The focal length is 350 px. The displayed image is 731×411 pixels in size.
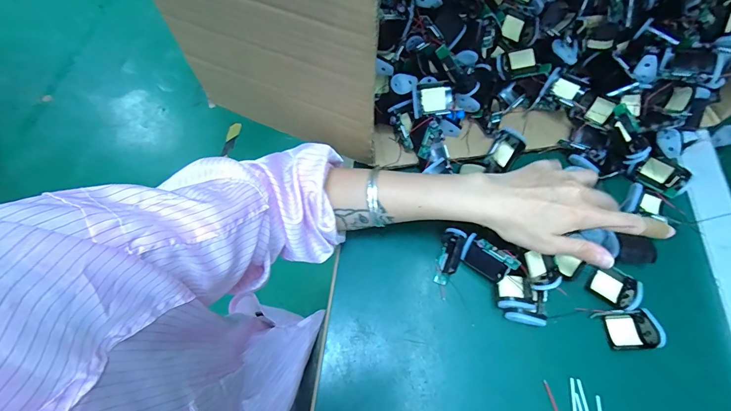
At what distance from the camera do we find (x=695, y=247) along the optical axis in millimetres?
375

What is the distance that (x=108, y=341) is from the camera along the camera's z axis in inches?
7.32

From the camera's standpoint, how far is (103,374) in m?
0.175

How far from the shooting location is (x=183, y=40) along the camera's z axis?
360 mm

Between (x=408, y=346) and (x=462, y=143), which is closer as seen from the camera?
(x=408, y=346)

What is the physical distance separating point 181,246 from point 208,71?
245 millimetres

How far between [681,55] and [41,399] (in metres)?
0.596

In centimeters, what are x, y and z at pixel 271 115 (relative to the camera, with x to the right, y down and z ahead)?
(-10.9, -10.4, 40.9)

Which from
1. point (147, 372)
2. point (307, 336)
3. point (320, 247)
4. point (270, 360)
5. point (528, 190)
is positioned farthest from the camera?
point (307, 336)

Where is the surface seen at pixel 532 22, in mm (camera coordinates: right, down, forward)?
(203, -221, 429)

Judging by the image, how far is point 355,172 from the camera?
0.349 m

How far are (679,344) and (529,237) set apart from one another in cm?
18.5

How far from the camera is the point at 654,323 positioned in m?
0.338

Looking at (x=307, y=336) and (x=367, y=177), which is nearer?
(x=367, y=177)

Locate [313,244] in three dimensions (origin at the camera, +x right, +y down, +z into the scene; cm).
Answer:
(-5.1, 3.9, 35.1)

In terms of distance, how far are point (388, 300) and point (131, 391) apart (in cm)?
23.4

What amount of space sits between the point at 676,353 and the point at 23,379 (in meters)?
0.482

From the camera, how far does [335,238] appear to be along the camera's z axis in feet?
1.149

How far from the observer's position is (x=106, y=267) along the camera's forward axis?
0.604 feet

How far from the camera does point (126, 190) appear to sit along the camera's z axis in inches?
8.88

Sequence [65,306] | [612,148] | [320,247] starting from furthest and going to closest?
[612,148], [320,247], [65,306]

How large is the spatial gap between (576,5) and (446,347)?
430 mm

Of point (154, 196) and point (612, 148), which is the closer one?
point (154, 196)
